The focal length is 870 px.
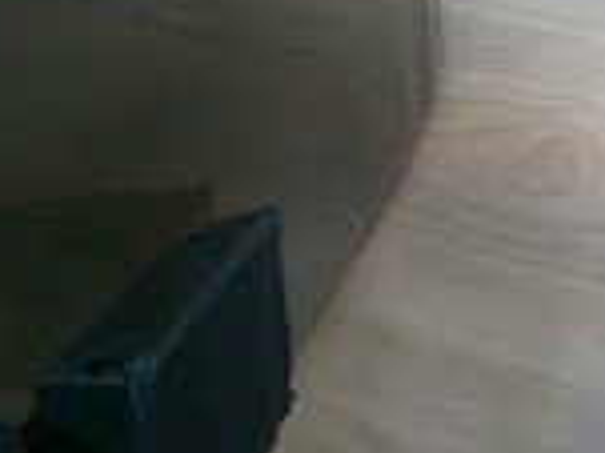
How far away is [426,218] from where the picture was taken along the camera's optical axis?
15.1cm

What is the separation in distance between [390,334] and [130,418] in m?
0.076

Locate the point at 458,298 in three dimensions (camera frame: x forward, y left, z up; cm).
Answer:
(14.1, -2.6, -1.2)

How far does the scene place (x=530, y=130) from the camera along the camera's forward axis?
15.7 centimetres

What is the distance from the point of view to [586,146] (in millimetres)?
152

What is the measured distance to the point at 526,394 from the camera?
0.128 metres

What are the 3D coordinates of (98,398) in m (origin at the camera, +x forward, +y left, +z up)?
(0.070, 0.015, -0.013)

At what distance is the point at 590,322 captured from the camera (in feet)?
0.433

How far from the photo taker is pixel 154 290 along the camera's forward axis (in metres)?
0.084

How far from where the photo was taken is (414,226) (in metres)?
0.151

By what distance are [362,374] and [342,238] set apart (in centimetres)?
2.4

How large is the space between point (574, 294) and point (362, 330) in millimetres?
35

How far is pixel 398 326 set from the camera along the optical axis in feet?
0.463

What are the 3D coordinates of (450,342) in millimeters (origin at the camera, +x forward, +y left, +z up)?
(137, -24, -19)

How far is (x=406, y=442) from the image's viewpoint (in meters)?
0.129

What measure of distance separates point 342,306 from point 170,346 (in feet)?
0.246
